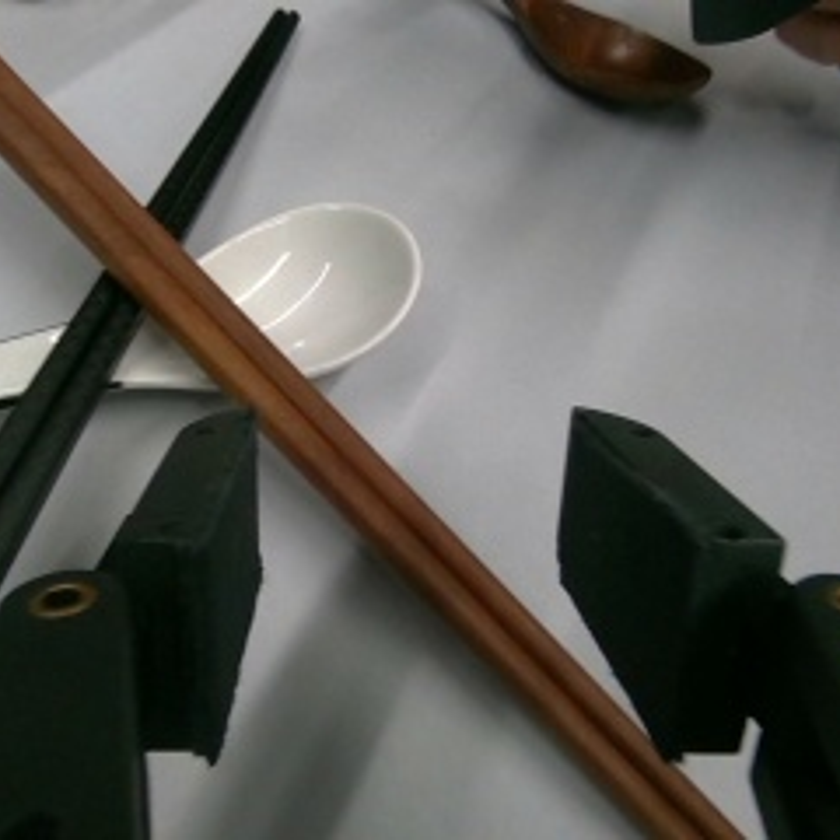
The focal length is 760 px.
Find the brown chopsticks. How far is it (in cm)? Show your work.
Pixel: (306, 411)
Opposite edges: (295, 467), (345, 419)
Span in pixels = sqrt((345 - 295)**2 + (467 - 419)**2) = 69 px
True span ~ 1.2 cm
Depth = focal length * true span / span in pixels = 760 * 1.2 / 69 = 13.2 cm
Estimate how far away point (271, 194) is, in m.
0.20
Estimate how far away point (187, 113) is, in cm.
20.9
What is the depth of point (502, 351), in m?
0.18
